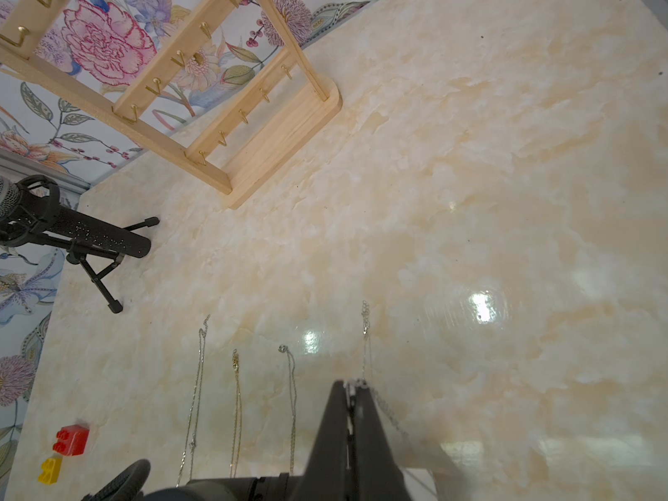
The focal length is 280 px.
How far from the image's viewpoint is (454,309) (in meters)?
0.272

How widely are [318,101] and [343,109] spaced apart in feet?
0.137

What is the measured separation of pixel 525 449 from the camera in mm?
222

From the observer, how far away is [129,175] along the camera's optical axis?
0.681 m

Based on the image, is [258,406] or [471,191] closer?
[471,191]

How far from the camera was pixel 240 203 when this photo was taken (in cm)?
45.9

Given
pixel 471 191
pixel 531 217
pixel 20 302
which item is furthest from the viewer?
pixel 20 302

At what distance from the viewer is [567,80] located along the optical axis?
0.890 ft

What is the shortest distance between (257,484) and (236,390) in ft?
0.610

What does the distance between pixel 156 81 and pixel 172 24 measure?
0.823 feet

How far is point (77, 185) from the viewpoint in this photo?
792 millimetres

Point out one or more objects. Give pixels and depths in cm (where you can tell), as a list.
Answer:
- silver chain (366,339)
- pale wooden jewelry display stand (261,130): 46.7 cm

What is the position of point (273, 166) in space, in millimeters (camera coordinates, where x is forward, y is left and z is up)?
(433, 92, 121)

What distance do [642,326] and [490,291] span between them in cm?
10.6

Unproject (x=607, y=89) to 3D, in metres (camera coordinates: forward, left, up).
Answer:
(0.252, -0.266, 0.146)

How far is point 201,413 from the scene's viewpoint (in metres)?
0.393

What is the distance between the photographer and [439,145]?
32.3 cm

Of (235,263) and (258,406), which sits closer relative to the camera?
(258,406)
